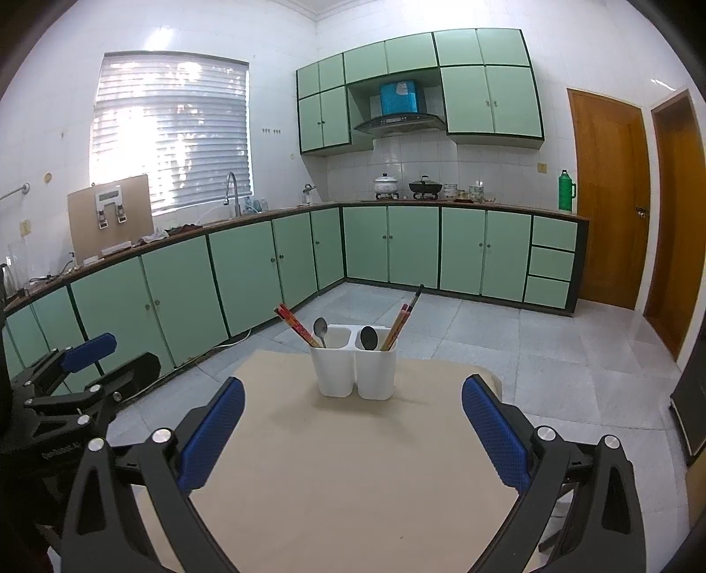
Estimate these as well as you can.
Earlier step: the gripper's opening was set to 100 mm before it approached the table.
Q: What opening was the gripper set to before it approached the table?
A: 100 mm
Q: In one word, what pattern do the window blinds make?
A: stripes
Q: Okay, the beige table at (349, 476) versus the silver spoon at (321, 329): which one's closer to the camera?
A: The beige table.
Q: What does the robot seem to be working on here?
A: sorting chopsticks and spoons
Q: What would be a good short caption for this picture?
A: Robot arms in a green kitchen
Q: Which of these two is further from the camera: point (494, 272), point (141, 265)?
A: Point (494, 272).
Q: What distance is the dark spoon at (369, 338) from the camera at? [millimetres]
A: Around 472 millimetres.
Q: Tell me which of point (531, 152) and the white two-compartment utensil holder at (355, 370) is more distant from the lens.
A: Point (531, 152).
